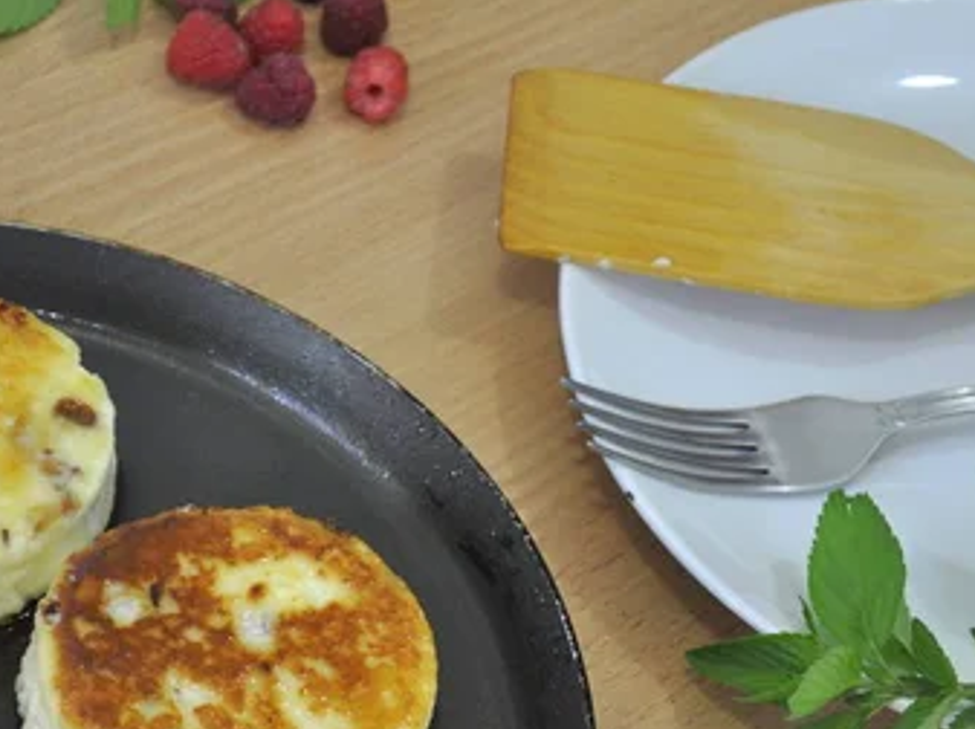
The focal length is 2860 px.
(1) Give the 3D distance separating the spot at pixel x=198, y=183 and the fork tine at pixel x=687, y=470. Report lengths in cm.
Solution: 14.0
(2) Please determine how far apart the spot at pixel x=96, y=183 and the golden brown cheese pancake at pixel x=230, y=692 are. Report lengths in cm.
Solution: 17.2
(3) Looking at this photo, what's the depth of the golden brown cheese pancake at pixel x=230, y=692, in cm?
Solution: 51.3
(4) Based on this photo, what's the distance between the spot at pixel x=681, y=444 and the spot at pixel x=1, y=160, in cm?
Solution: 17.2
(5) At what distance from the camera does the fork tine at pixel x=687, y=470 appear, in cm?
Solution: 57.9
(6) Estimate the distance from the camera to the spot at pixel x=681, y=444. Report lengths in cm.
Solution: 58.2
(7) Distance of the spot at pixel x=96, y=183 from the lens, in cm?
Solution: 64.3
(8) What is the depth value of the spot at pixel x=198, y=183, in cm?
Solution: 64.6
